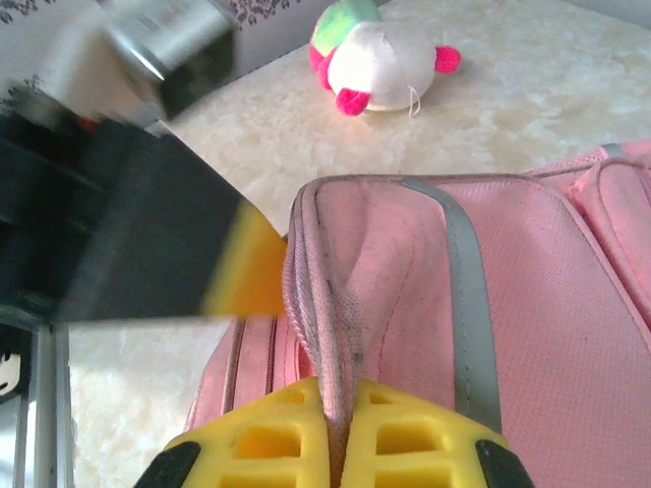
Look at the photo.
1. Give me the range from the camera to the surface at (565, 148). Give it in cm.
Approximately 37.4 cm.
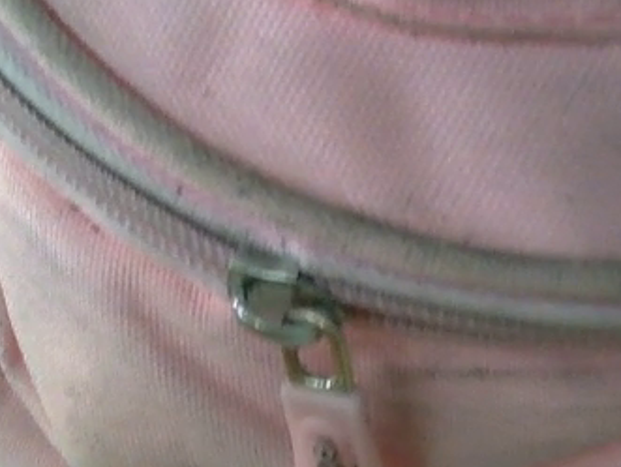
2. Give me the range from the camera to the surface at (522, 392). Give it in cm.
Approximately 8.5 cm.
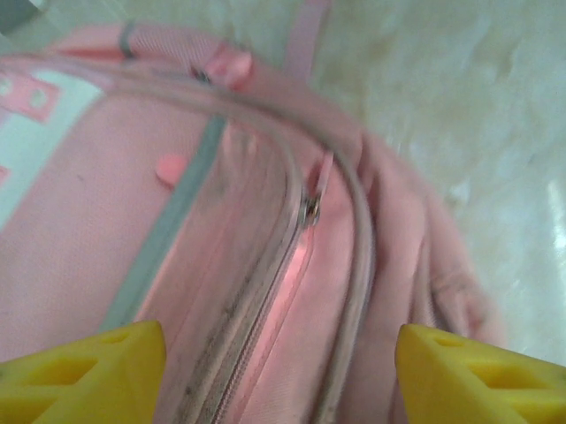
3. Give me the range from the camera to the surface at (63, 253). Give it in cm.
Approximately 15.8 cm.
